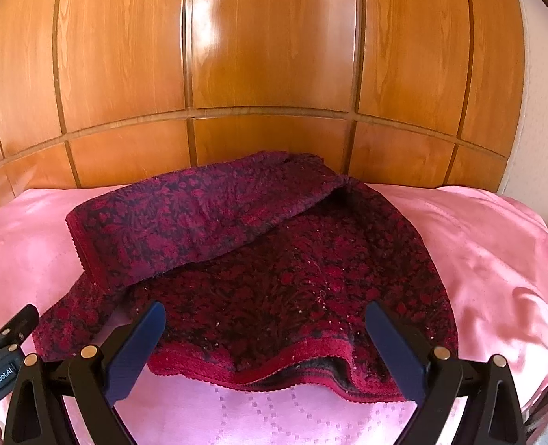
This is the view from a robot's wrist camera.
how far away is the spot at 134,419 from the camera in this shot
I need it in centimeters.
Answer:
15.6 cm
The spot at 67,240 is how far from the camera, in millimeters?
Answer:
361 mm
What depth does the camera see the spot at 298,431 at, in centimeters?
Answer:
16.9 cm
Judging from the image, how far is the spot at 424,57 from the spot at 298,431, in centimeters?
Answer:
80.7 cm
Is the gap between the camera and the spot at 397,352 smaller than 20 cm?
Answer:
yes
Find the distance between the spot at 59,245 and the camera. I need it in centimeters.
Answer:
34.6 cm
